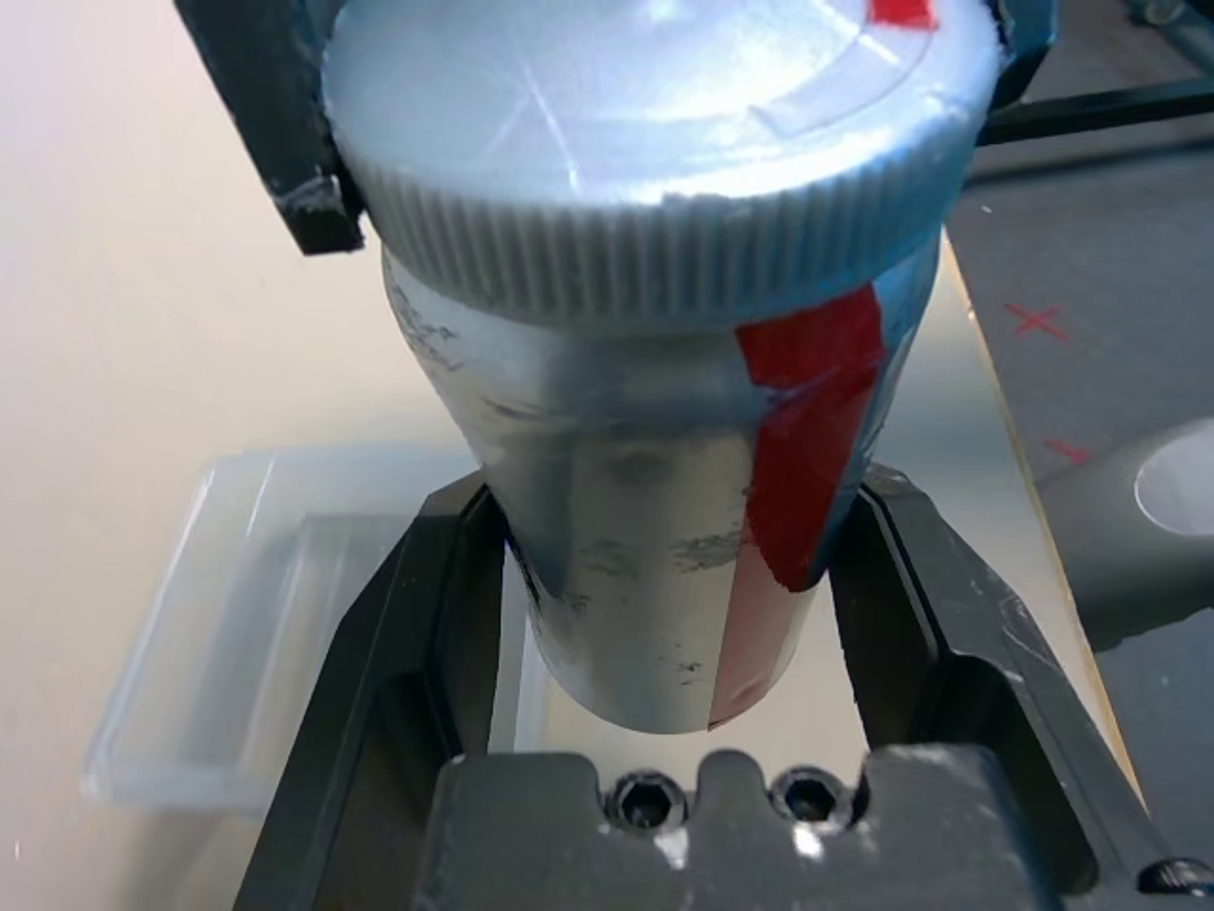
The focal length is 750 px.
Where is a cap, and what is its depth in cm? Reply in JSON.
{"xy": [571, 162], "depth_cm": 5.6}
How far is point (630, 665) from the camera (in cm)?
11.9
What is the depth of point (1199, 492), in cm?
36.7
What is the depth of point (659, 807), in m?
0.068
